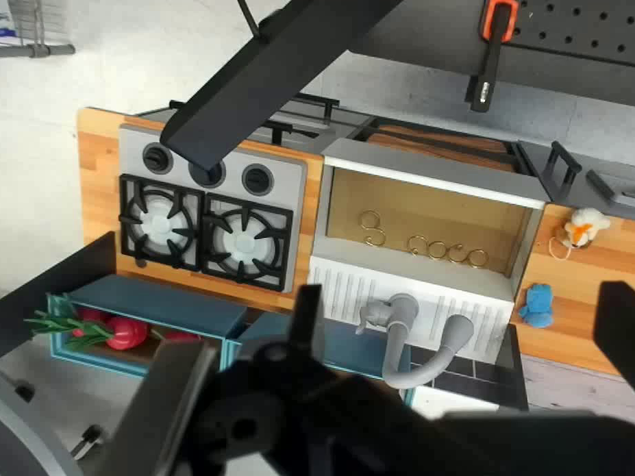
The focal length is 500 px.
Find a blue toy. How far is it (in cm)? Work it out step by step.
Location: (536, 314)
Edge pixels: (535, 284), (535, 327)
Apparent size = 327 - 284 = 43 px
Physical size ~ 6.7 cm
Distance from the camera = focal length * physical size / apparent size = 500 * 6.7 / 43 = 77.9 cm
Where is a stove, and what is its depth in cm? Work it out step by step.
Location: (210, 221)
Edge pixels: (121, 191), (299, 228)
Apparent size = sqrt((299 - 121)**2 + (228 - 191)**2) = 182 px
Physical size ~ 29.0 cm
Distance from the camera = focal length * physical size / apparent size = 500 * 29.0 / 182 = 79.7 cm
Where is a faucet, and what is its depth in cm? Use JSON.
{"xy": [393, 314], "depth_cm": 77.0}
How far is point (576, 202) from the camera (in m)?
0.741
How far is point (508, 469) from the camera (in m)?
0.076
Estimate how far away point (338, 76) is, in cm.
126.8
